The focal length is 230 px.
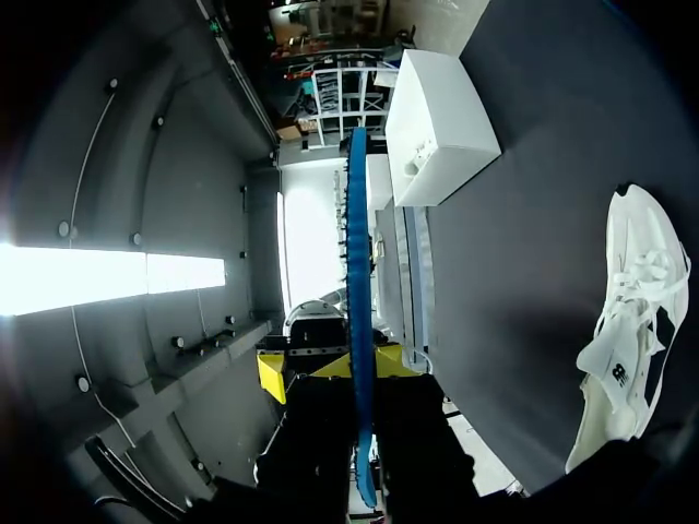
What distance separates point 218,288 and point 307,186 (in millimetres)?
2803

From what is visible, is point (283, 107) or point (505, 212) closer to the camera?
point (505, 212)

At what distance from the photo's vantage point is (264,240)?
15.147ft

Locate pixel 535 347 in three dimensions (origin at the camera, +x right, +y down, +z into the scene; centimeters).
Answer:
(29.4, 13.7, 30.0)

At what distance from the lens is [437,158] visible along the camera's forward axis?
0.38 metres

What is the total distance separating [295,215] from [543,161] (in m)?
4.87

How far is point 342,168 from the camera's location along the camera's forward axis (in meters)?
4.66

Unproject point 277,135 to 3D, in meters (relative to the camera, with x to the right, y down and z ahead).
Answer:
(-2.034, -3.082, 4.402)

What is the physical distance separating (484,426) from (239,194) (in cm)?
524.4

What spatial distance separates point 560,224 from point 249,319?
5.18 m

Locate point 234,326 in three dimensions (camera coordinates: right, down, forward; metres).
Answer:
(-2.474, 1.097, 3.719)

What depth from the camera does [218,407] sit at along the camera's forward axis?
2594mm

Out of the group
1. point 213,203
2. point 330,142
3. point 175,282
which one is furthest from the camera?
point 330,142

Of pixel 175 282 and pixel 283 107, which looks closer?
pixel 175 282

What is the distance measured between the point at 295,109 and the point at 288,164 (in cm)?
173.9

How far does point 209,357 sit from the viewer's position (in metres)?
2.28

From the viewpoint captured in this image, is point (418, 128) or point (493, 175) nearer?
point (493, 175)

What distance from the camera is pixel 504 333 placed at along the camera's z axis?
40.1 centimetres

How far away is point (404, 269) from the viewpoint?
128.4 cm

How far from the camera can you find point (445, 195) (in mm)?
607

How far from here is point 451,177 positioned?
46.8 cm

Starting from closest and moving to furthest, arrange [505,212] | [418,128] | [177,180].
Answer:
[505,212], [418,128], [177,180]

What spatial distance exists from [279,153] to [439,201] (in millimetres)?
5073
